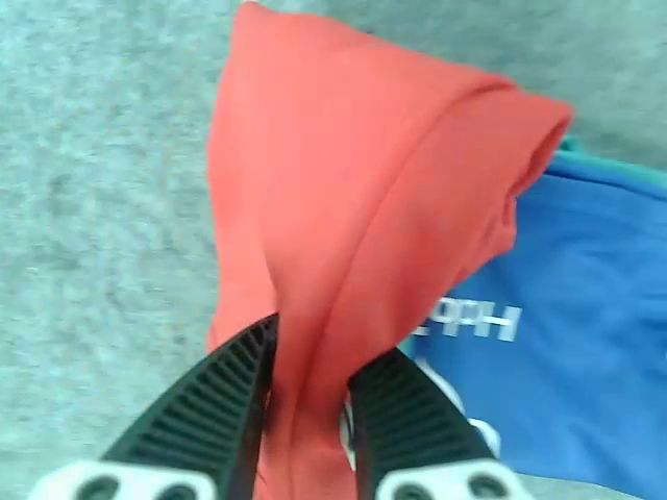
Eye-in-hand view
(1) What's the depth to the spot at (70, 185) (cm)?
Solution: 25.1 centimetres
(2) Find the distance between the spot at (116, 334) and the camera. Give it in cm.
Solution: 26.4 centimetres
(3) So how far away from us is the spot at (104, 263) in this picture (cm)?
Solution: 25.8 centimetres
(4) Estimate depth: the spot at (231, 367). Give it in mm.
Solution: 106 millimetres
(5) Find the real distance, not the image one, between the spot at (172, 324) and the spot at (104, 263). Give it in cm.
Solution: 4.9 centimetres
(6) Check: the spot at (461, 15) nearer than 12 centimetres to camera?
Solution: no
